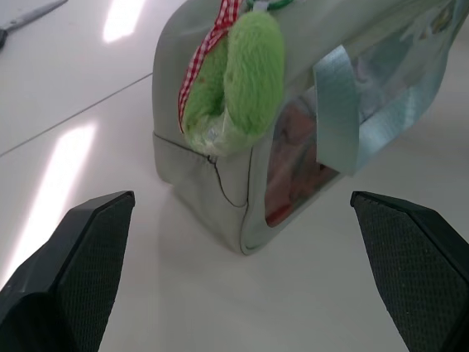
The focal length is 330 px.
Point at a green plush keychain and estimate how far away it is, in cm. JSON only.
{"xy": [232, 94], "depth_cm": 11.5}
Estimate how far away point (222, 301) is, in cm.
20.9
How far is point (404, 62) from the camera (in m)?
0.22
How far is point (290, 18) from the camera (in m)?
0.14
